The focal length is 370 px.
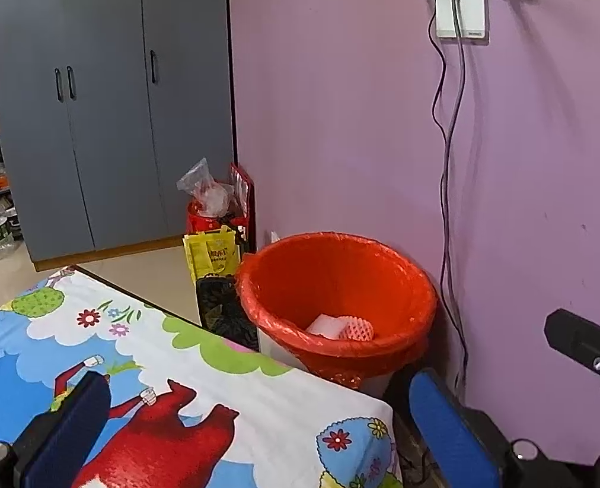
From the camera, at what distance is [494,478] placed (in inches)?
2.40

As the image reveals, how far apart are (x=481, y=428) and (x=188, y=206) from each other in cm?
179.1

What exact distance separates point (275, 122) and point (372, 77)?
599 millimetres

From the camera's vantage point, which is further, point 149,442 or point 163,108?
point 163,108

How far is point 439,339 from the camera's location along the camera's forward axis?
1.656 feet

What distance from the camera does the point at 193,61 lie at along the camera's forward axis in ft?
5.063

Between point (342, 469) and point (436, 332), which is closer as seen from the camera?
point (342, 469)

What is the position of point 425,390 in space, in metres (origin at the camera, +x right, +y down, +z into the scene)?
(0.040, 0.044, 0.101)

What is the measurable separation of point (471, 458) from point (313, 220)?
0.885 meters

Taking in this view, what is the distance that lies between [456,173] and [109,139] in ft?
5.353

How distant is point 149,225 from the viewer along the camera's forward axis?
1815mm

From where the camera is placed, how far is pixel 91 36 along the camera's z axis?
4.227 ft

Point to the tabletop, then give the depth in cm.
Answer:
[203,452], 28.4 cm

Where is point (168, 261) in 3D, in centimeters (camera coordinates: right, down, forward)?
(-67.2, 8.5, 178.5)

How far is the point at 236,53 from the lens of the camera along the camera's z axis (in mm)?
1522

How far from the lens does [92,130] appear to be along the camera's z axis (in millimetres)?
1494

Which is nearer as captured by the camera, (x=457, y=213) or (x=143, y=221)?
(x=457, y=213)

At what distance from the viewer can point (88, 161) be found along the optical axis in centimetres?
154.2
